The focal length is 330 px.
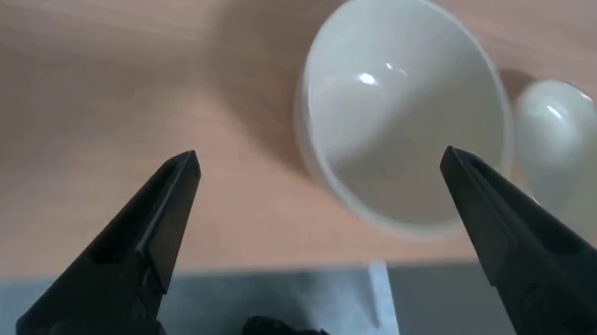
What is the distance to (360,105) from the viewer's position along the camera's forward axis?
251 mm

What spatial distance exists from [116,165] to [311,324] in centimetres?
90.2

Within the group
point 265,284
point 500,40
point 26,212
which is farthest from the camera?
point 265,284

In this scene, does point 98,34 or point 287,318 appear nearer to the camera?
point 98,34

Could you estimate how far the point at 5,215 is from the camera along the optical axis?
18.0 cm

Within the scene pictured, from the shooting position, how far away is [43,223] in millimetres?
186

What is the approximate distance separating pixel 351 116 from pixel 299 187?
0.067 m

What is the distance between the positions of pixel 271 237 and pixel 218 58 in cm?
12.7

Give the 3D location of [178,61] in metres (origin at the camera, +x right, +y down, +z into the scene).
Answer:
(-0.078, -0.069, 0.217)

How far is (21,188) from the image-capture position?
183 mm

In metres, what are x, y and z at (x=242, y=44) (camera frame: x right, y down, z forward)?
(-0.039, -0.086, 0.233)

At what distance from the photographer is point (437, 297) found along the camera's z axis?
85.0 cm

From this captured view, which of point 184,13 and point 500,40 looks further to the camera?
point 500,40

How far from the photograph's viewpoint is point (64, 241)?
19.0 cm

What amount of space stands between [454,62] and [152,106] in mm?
205

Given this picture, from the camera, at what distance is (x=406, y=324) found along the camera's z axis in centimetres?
100.5

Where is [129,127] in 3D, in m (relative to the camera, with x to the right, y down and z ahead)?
(-0.104, -0.025, 0.204)

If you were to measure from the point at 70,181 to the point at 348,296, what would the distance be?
958mm

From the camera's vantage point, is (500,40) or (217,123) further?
(500,40)

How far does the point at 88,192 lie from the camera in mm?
195

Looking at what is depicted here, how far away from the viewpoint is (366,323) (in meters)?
1.024

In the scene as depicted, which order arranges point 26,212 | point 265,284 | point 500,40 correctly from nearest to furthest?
point 26,212
point 500,40
point 265,284

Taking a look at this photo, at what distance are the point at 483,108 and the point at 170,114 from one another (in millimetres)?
210
